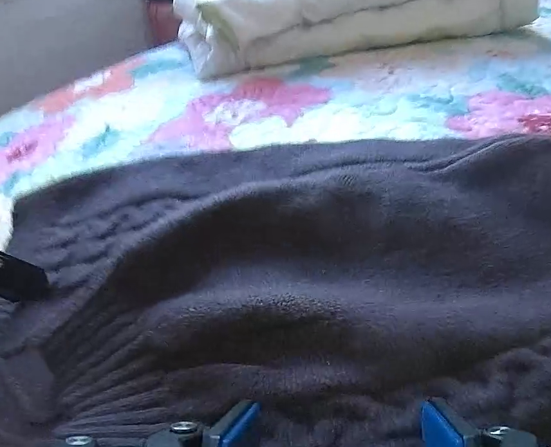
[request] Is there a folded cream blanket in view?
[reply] yes
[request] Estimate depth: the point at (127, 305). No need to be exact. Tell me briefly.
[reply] The distance between the lens and the point at (127, 305) is 223 mm.
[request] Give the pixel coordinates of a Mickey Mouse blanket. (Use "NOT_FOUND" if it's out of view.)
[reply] NOT_FOUND
